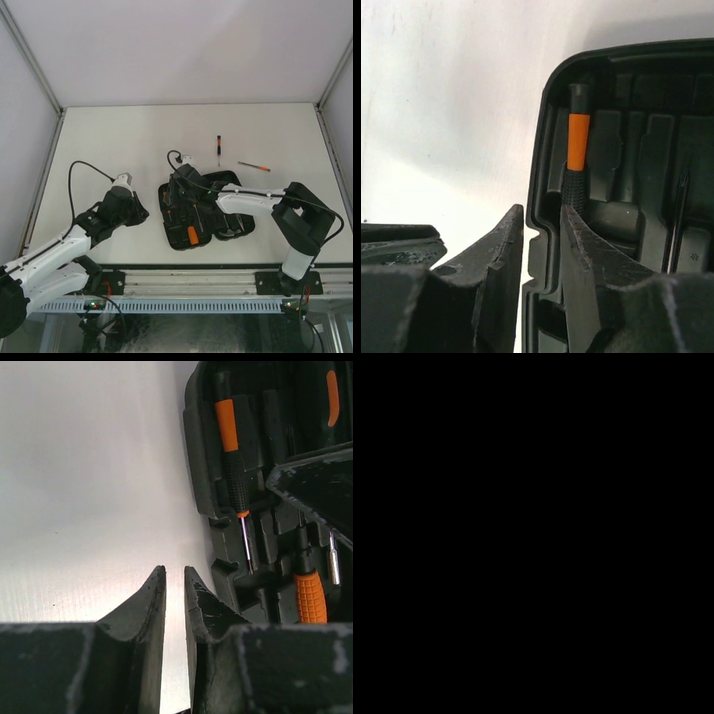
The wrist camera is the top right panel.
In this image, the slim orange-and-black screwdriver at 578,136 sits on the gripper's right.
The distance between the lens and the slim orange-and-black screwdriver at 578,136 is 17.4 cm.
